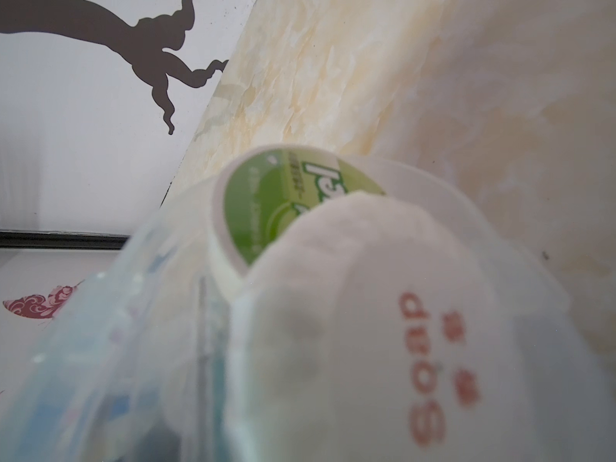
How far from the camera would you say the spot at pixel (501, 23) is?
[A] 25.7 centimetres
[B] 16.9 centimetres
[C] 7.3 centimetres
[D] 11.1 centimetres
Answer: [D] 11.1 centimetres
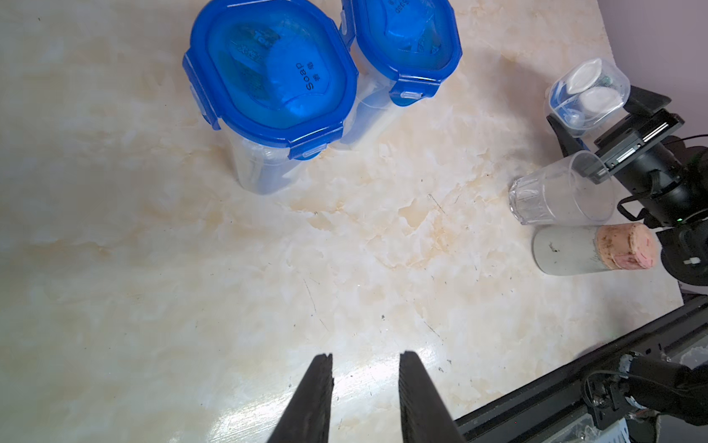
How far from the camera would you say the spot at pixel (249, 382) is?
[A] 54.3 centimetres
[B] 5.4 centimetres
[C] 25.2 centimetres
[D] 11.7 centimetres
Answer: [C] 25.2 centimetres
